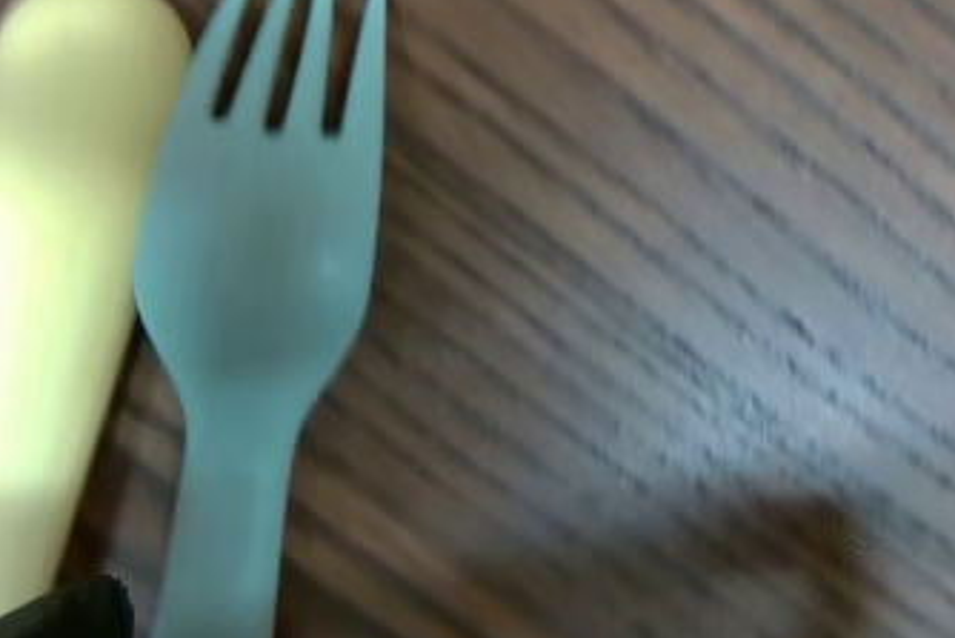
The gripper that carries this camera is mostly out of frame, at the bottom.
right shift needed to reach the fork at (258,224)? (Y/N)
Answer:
N
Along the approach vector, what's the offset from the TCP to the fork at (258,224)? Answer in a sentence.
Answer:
The approach-axis offset between the TCP and the fork at (258,224) is 0.027 meters.
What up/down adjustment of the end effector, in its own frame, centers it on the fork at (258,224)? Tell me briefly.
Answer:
Shift 0.033 meters up.
